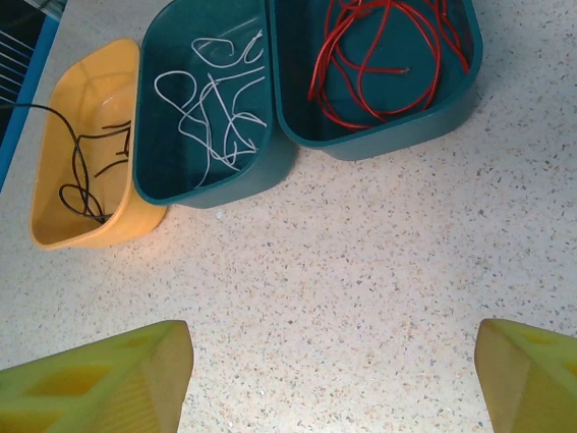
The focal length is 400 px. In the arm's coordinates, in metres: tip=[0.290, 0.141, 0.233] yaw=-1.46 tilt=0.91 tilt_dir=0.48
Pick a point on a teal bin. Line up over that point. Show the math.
Teal bin: at (225, 7)
Spot straight below the gripper: (465, 342)
Gap right in the picture: about -0.209 m
Gap up in the picture: about 0.358 m
Picture right, in the arm's axes = (cos(yaw), sin(yaw)) = (cos(-1.46), sin(-1.46)) = (0.111, -0.994)
Picture up, in the arm's axes = (-sin(yaw), cos(yaw)) = (0.994, 0.111)
Move = gap right * picture right + gap up * picture up = -0.209 * (0.111, -0.994) + 0.358 * (0.994, 0.111) = (0.333, 0.247) m
Target = tip + move = (0.290, 0.141) + (0.333, 0.247) = (0.623, 0.388) m
Distance to move = sqrt(0.333^2 + 0.247^2) = 0.415 m
Lined up to begin with (within 0.02 m)? 0.415 >= 0.02, so no
